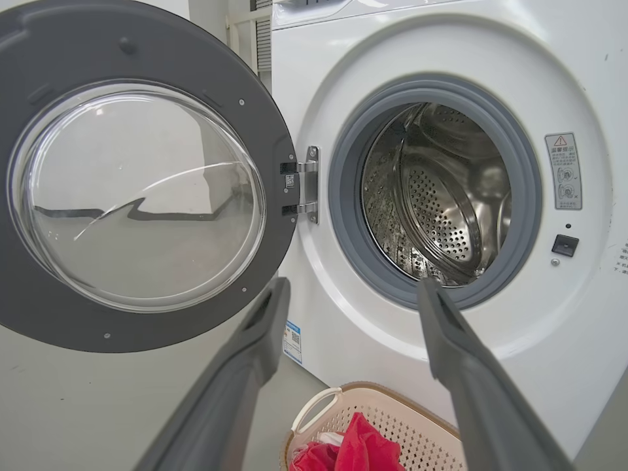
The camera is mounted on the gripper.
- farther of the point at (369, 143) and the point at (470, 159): The point at (470, 159)
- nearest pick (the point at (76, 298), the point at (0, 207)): The point at (0, 207)
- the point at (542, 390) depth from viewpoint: 363 mm
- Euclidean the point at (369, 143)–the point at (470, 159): 316 mm
